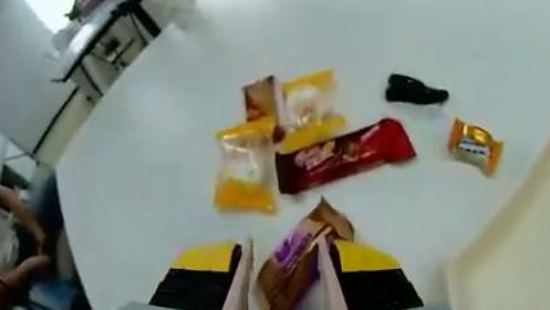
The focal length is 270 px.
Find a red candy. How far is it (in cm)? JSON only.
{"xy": [368, 147], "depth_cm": 17.4}
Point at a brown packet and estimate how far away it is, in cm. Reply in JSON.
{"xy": [288, 274], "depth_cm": 13.2}
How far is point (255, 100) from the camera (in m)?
0.246
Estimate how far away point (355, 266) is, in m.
0.084
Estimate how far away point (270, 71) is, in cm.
28.6
